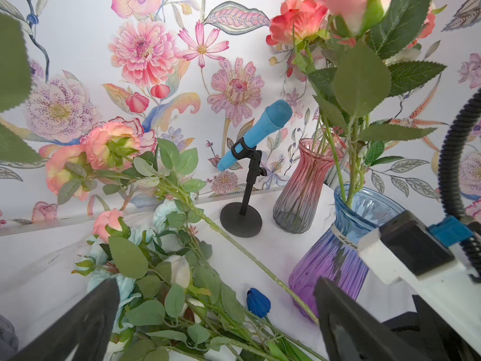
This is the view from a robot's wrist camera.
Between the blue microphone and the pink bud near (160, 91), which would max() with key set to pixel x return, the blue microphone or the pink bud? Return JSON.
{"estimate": "the blue microphone"}
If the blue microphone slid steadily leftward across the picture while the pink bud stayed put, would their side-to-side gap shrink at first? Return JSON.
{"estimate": "yes"}
